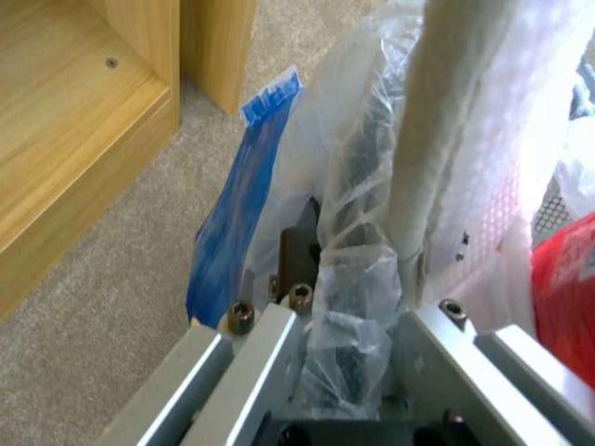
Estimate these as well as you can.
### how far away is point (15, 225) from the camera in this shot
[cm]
Its depth is about 30 cm.

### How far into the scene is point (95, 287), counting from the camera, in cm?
The depth is 39 cm.

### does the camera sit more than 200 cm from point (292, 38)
No.

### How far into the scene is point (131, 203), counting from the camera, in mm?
435 mm or so.

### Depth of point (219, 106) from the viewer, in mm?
Roughly 546 mm from the viewpoint.

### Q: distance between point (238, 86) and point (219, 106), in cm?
5 cm

